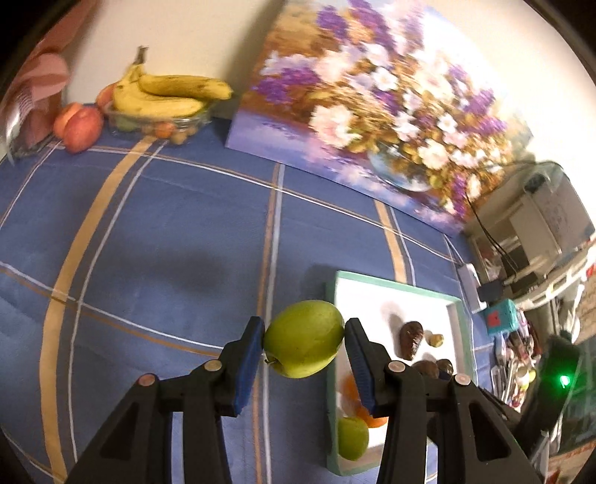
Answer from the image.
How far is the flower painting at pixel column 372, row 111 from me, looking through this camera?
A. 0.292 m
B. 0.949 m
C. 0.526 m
A

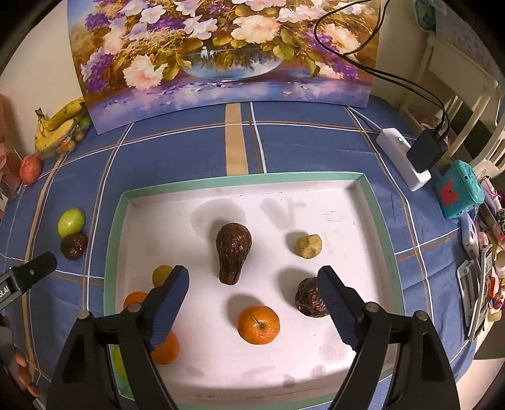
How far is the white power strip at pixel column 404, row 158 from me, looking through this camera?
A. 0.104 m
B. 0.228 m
B

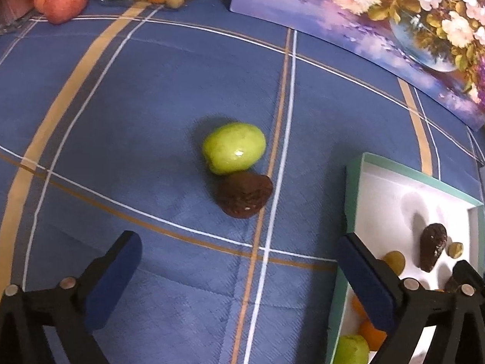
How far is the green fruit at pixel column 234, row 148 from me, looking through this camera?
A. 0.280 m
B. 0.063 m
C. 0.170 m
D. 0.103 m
C

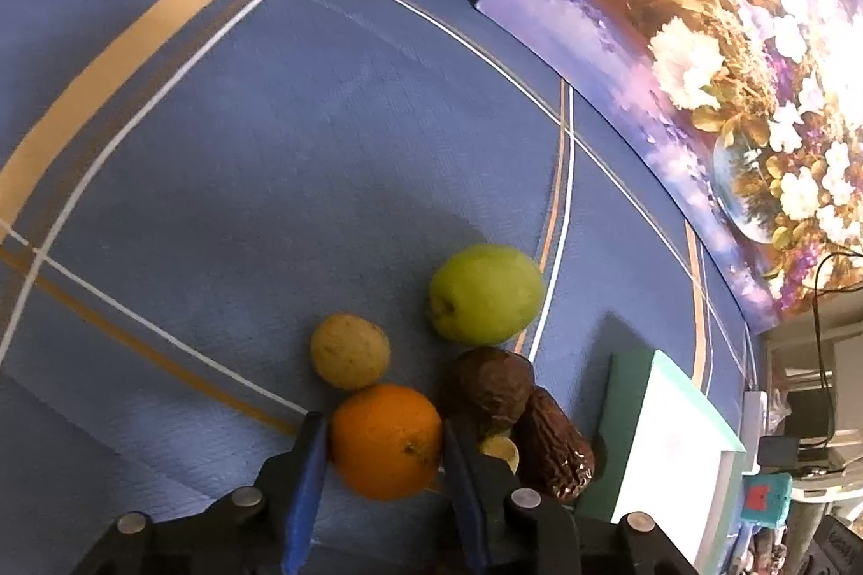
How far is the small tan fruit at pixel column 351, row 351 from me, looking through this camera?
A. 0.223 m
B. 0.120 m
B

